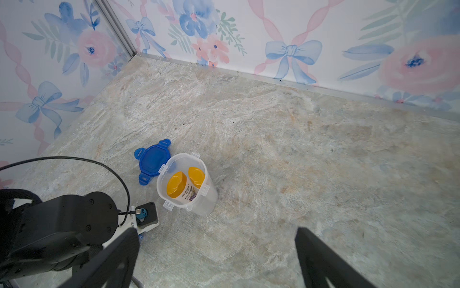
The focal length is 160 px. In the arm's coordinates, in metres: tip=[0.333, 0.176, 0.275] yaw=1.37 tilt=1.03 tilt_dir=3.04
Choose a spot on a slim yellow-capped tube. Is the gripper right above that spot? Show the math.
Slim yellow-capped tube: at (197, 175)
Going straight down, the gripper lands at: (240, 248)
Offset right in the image ≈ -0.063 m
Offset up in the image ≈ 0.095 m
Image right, in the arm's axes = (cos(yaw), sin(yaw)) = (cos(1.37), sin(1.37)) = (0.199, 0.980)
Image up, in the arm's axes = (-sin(yaw), cos(yaw)) = (-0.980, 0.199)
Move = offset right × image right + offset up × image up = -0.063 × (0.199, 0.980) + 0.095 × (-0.980, 0.199) = (-0.106, -0.043) m
Target = tip + move = (0.333, 0.176) + (-0.106, -0.043) = (0.227, 0.133) m
Length of the move = √((-0.106)² + (-0.043)²) = 0.114 m
Lined up (within 0.02 m)? 0.114 ≥ 0.02, so no
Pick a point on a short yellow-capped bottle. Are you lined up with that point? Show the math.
Short yellow-capped bottle: at (177, 185)
Going straight down, the gripper lands at: (240, 248)
Offset right in the image ≈ -0.096 m
Offset up in the image ≈ 0.081 m
Image right, in the arm's axes = (cos(yaw), sin(yaw)) = (cos(1.37), sin(1.37)) = (0.199, 0.980)
Image up, in the arm's axes = (-sin(yaw), cos(yaw)) = (-0.980, 0.199)
Move = offset right × image right + offset up × image up = -0.096 × (0.199, 0.980) + 0.081 × (-0.980, 0.199) = (-0.098, -0.078) m
Target = tip + move = (0.333, 0.176) + (-0.098, -0.078) = (0.235, 0.098) m
Length of the move = √((-0.098)² + (-0.078)²) = 0.125 m
Lined up (within 0.02 m)? 0.125 ≥ 0.02, so no
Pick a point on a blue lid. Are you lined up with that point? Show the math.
Blue lid: at (151, 162)
Going straight down, the gripper lands at: (240, 248)
Offset right in the image ≈ -0.228 m
Offset up in the image ≈ 0.182 m
Image right, in the arm's axes = (cos(yaw), sin(yaw)) = (cos(1.37), sin(1.37)) = (0.199, 0.980)
Image up, in the arm's axes = (-sin(yaw), cos(yaw)) = (-0.980, 0.199)
Move = offset right × image right + offset up × image up = -0.228 × (0.199, 0.980) + 0.182 × (-0.980, 0.199) = (-0.224, -0.187) m
Target = tip + move = (0.333, 0.176) + (-0.224, -0.187) = (0.109, -0.011) m
Length of the move = √((-0.224)² + (-0.187)²) = 0.292 m
Lined up (within 0.02 m)? 0.292 ≥ 0.02, so no
